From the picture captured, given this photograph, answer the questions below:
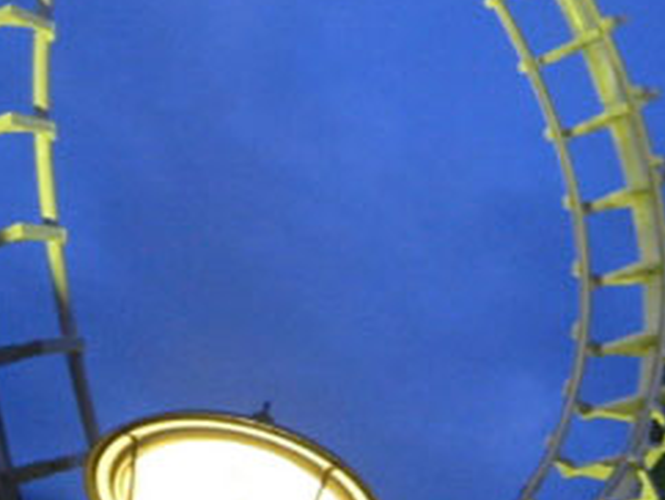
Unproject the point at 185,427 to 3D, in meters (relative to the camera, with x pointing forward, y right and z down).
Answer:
(2.95, -0.33, 0.39)

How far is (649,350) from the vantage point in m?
12.5

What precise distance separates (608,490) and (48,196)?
5286mm

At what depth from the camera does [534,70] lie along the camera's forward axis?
1347 centimetres

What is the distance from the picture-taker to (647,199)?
522 inches

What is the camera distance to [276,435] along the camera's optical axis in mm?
2931

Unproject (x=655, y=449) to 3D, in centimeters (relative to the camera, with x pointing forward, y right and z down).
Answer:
(1169, 284, 175)

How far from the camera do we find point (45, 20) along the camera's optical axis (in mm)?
9537

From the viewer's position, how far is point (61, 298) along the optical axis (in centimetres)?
1000

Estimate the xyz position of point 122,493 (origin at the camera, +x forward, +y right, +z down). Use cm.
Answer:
(308, -49, 57)

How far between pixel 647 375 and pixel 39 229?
5.95 meters

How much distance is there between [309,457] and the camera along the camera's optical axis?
2.97 meters

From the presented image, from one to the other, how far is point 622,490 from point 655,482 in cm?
164

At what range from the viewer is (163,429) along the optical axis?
2.95m

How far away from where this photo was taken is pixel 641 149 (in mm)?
13340
